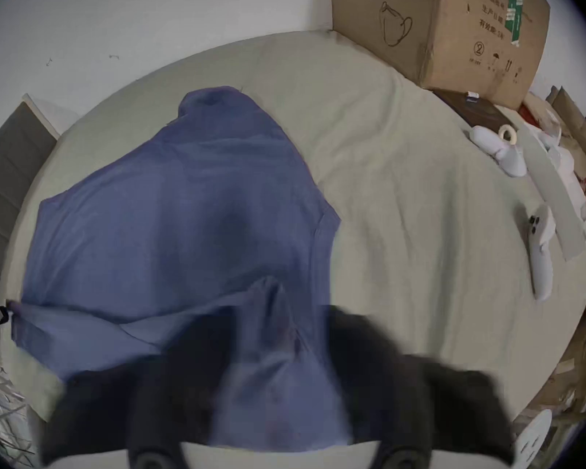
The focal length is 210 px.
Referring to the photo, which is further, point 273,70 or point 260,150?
point 273,70

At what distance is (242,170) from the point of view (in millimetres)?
225

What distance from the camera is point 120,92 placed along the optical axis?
507mm

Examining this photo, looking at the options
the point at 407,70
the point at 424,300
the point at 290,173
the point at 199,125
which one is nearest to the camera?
the point at 424,300

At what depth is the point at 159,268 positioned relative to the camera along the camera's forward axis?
0.182 metres

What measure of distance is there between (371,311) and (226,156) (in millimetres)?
233

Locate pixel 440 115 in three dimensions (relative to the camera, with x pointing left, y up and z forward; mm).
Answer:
(-269, 203, 267)

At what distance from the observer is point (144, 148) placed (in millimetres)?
258

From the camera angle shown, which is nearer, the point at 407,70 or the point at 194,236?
the point at 194,236

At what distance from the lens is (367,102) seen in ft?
0.910

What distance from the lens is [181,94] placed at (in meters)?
0.353

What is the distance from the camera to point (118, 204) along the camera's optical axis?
0.722ft

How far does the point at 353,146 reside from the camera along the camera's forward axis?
23.5cm

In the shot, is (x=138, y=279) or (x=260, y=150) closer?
(x=138, y=279)

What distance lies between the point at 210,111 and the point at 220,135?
71 millimetres

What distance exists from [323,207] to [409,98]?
11.81 inches

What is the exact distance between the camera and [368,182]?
0.211 metres

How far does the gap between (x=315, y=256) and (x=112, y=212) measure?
278 millimetres

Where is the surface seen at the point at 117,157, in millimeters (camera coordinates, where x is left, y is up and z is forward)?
(332, 143, 280)

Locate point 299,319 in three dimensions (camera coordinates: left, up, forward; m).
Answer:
(-0.005, -0.065, 0.151)

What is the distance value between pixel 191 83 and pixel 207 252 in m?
0.462

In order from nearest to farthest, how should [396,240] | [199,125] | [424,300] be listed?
[424,300]
[396,240]
[199,125]

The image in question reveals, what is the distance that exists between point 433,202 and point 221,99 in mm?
341
